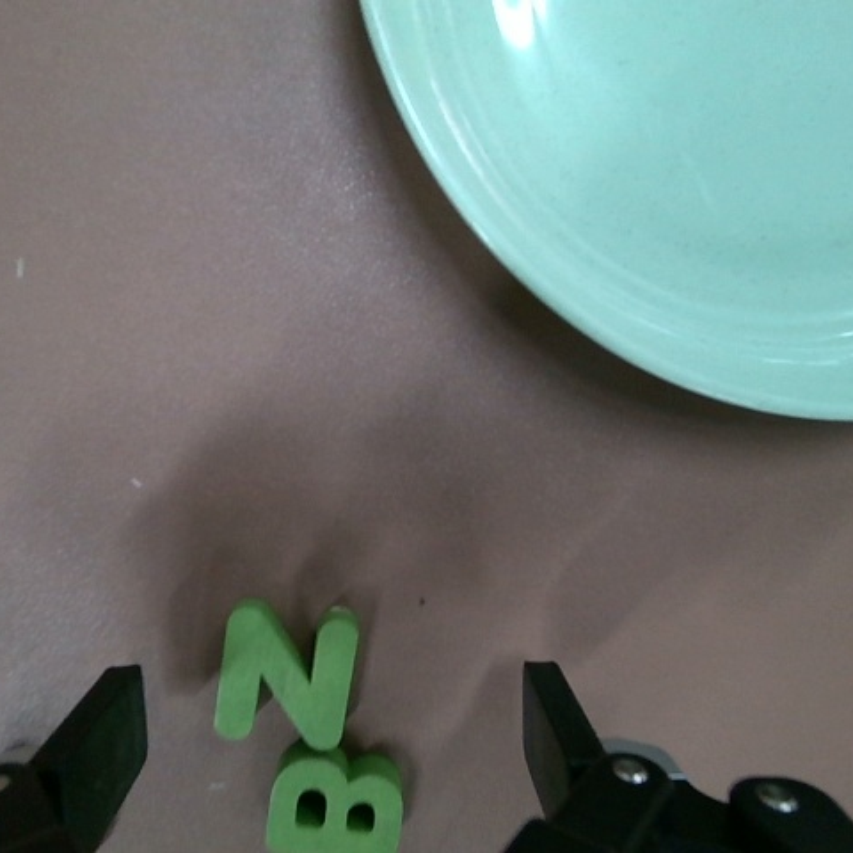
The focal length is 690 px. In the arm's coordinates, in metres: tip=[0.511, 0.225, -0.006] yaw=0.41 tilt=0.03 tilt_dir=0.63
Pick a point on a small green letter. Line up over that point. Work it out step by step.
Small green letter: pixel (329, 807)
Going straight down, the gripper lands at: (333, 679)
Gap right in the picture: about -0.001 m
Gap up in the picture: about -0.028 m
Picture right, in the arm's axes = (cos(yaw), sin(yaw)) = (cos(0.41), sin(0.41)) = (0.917, 0.399)
Picture up, in the arm's axes = (-sin(yaw), cos(yaw)) = (-0.399, 0.917)
Move = gap right * picture right + gap up * picture up = -0.001 * (0.917, 0.399) + (-0.028) * (-0.399, 0.917) = (0.010, -0.026) m
Goal = tip + move = (0.511, 0.225) + (0.010, -0.026) = (0.521, 0.199) m
Distance to move = sqrt(0.010^2 + (-0.026)^2) = 0.028 m
Lined up already (within 0.02 m)? 0.028 >= 0.02, so no
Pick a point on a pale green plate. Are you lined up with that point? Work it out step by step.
Pale green plate: pixel (708, 176)
Going straight down, the gripper lands at: (333, 679)
Gap right in the picture: about 0.084 m
Gap up in the picture: about 0.115 m
Picture right, in the arm's axes = (cos(yaw), sin(yaw)) = (cos(0.41), sin(0.41)) = (0.917, 0.399)
Picture up, in the arm's axes = (-sin(yaw), cos(yaw)) = (-0.399, 0.917)
Move = gap right * picture right + gap up * picture up = 0.084 * (0.917, 0.399) + 0.115 * (-0.399, 0.917) = (0.031, 0.139) m
Goal = tip + move = (0.511, 0.225) + (0.031, 0.139) = (0.542, 0.364) m
Distance to move = sqrt(0.031^2 + 0.139^2) = 0.142 m
Lined up (within 0.02 m)? 0.142 >= 0.02, so no
